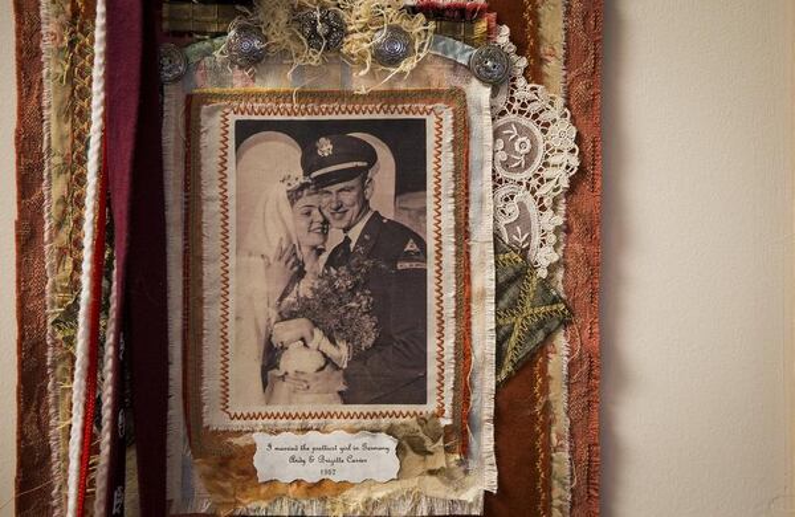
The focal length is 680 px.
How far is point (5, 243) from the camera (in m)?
0.367
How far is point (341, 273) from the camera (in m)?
0.369
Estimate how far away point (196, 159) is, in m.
0.364
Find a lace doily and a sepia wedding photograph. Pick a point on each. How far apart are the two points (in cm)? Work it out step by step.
Lace doily: pixel (529, 161), depth ≈ 36.8 cm
Sepia wedding photograph: pixel (330, 261), depth ≈ 36.9 cm
Gap in the image plane ≈ 12.2 cm
Depth gap = 36.9 - 36.8 = 0.1 cm
Distance = √(gap in the image plane² + depth gap²) = √(12.2² + 0.1²) = 12.2 cm
